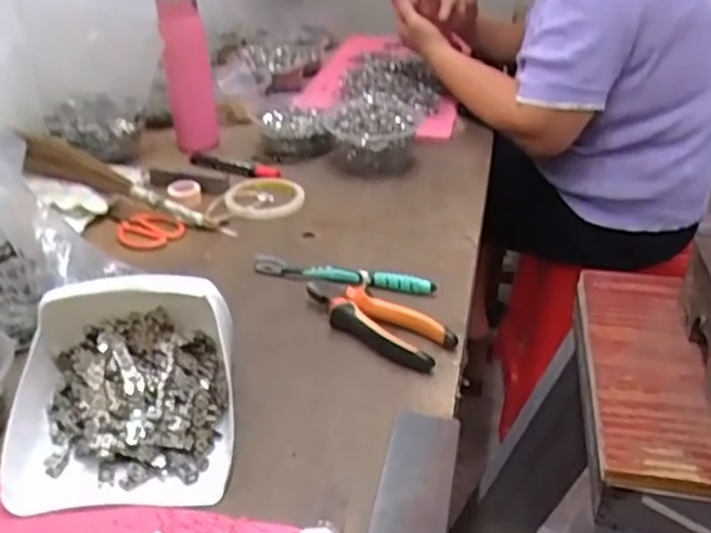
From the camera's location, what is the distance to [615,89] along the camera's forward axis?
106.5cm

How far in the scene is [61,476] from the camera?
47.9 centimetres

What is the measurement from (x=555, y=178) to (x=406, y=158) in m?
0.34

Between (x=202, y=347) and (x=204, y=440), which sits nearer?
(x=204, y=440)

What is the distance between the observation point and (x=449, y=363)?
1.928 feet

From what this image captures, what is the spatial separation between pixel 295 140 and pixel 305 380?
18.58 inches

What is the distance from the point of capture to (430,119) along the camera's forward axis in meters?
1.07

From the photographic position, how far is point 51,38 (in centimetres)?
95.9

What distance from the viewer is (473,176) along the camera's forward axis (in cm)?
92.7

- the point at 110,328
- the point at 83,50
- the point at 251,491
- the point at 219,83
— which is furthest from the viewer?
the point at 219,83

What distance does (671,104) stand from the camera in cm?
106.1

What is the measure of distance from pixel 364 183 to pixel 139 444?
49.1cm

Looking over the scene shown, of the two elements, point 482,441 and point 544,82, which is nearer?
point 544,82

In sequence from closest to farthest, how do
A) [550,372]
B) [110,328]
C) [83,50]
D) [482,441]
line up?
[110,328]
[550,372]
[83,50]
[482,441]

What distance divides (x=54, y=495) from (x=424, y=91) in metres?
0.86

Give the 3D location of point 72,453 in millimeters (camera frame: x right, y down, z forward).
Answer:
(-201, 132, 494)

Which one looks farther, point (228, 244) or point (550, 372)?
point (550, 372)

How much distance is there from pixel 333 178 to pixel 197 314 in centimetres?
38.5

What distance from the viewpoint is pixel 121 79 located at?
0.98 meters

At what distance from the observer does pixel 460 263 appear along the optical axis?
2.454 ft

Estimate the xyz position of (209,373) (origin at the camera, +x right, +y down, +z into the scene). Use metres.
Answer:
(-0.114, 0.084, 0.547)

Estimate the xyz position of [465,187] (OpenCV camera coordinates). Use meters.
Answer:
(0.141, -0.101, 0.896)

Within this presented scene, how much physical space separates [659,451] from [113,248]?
0.57 m
